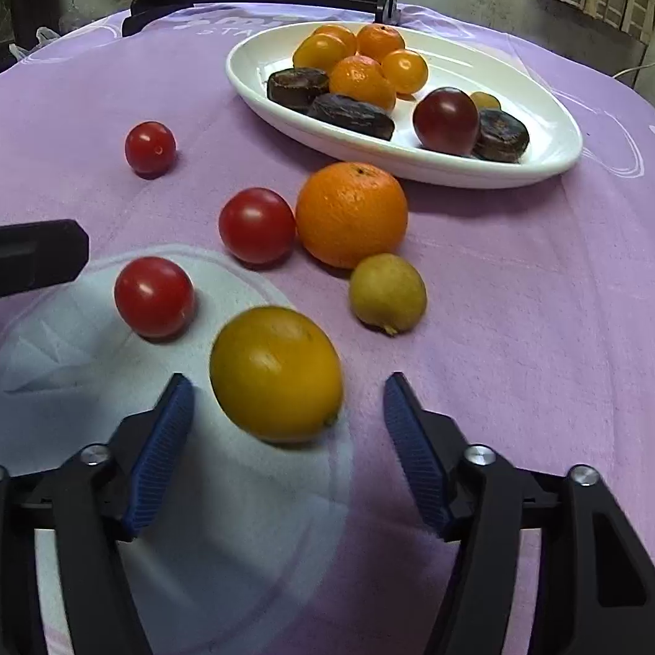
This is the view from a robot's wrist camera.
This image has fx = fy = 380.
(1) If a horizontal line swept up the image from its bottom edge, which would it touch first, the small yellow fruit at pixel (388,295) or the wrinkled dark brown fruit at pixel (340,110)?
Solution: the small yellow fruit
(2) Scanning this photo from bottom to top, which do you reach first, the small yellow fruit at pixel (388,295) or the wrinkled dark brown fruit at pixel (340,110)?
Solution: the small yellow fruit
